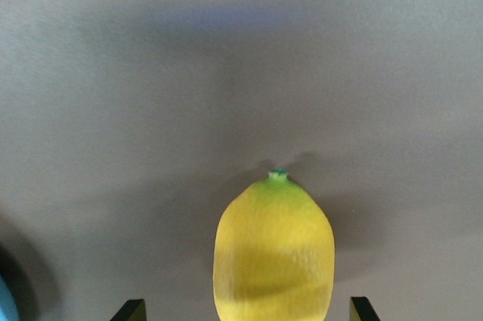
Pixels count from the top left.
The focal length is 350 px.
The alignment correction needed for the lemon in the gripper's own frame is 12 mm to the right and 30 mm up.
